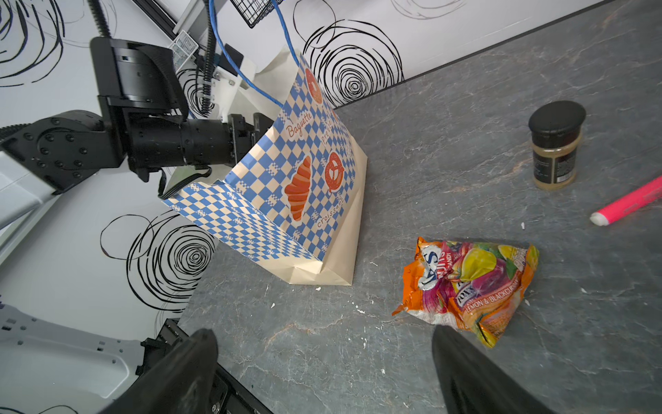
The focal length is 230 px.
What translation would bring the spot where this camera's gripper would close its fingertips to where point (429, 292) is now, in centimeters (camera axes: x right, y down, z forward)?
(12.9, 4.9, 18.5)

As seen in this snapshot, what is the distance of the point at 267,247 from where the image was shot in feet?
1.21

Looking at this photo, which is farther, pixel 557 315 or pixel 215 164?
pixel 215 164

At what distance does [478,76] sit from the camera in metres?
0.46

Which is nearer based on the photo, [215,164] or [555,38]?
[215,164]

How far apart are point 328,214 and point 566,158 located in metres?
0.28

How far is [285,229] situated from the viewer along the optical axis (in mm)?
282

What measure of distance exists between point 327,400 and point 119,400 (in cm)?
34.2

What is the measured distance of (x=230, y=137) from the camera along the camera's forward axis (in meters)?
0.30

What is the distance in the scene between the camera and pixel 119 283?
2.072 ft

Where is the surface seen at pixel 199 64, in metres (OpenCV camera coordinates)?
(-0.432, -0.458, 0.801)

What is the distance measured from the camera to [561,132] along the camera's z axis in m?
0.23

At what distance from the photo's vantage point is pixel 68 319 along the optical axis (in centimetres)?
56.1

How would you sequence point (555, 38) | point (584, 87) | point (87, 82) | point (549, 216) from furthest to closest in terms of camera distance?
point (87, 82) > point (555, 38) > point (584, 87) > point (549, 216)

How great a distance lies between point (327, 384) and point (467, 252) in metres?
0.26

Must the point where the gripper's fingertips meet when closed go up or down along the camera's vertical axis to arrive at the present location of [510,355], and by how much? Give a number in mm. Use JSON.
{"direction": "down", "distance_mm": 97}

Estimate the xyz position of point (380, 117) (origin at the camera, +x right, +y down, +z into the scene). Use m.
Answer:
(0.141, -0.207, 0.581)

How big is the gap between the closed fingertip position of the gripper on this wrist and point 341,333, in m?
0.30

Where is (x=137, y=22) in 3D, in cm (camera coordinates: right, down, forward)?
(-54.6, -50.1, 67.5)

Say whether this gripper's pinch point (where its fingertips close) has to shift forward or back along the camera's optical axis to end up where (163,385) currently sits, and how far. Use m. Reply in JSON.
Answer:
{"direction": "back", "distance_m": 0.029}

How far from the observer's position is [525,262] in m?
0.25

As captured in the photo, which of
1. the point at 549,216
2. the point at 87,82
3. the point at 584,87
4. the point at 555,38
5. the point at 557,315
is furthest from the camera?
the point at 87,82

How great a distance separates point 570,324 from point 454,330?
25.2 cm

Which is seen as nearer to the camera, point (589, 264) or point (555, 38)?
point (589, 264)

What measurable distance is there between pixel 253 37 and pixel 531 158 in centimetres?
75.7

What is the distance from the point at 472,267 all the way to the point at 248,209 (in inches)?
10.22

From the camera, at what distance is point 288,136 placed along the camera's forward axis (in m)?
0.25
